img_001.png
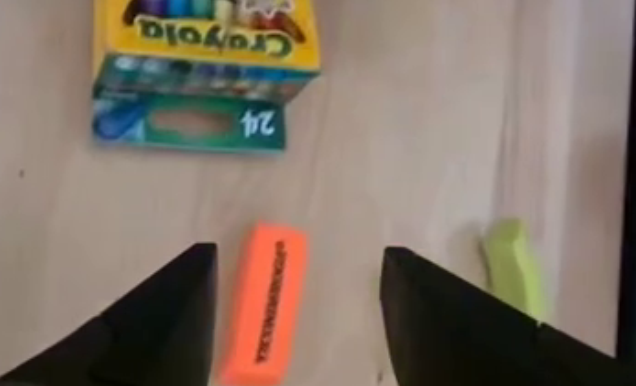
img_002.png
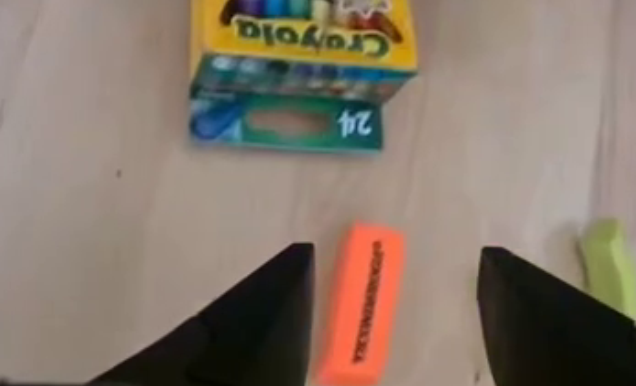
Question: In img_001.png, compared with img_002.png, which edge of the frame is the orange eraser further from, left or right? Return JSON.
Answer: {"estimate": "right"}

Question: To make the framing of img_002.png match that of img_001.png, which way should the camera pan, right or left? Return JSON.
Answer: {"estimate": "right"}

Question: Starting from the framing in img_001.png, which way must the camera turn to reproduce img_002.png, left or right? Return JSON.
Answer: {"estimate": "left"}

